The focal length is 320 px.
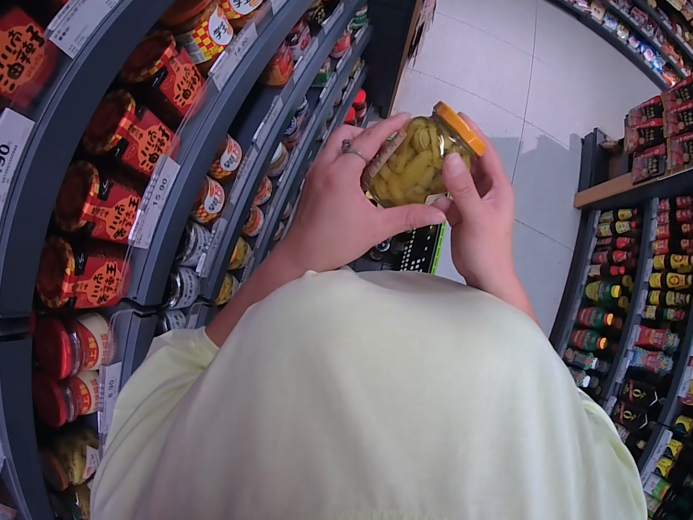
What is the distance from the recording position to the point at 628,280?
1055 mm

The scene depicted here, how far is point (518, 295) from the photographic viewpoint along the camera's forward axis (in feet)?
0.833

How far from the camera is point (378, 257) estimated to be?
1268 mm

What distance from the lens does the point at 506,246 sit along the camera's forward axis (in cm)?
23.9

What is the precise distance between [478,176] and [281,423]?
0.811 ft

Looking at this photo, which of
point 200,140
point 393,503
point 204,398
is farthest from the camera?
point 200,140

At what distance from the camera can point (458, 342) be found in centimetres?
18.1

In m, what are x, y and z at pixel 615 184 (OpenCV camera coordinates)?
(1.370, -0.427, 1.158)

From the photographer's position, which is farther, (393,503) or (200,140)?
(200,140)

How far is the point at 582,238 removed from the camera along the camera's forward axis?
135.6cm

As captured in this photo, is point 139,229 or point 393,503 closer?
point 393,503

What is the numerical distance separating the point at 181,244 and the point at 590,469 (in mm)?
511

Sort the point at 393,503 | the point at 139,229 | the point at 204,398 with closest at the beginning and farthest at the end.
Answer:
the point at 393,503 → the point at 204,398 → the point at 139,229

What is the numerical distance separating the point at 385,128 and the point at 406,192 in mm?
53

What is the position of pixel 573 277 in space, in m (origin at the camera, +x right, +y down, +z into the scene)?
(1.185, 0.069, 1.347)

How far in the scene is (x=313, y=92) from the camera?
709 mm

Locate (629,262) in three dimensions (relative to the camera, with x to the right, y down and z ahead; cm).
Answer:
(132.7, -2.0, 104.9)

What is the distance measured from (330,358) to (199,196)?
1.143 ft

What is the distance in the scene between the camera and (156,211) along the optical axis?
301 mm

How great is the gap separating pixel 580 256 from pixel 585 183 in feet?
1.586

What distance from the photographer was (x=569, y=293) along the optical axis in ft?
4.396

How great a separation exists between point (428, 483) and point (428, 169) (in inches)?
8.10

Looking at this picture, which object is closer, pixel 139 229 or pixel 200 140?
pixel 139 229
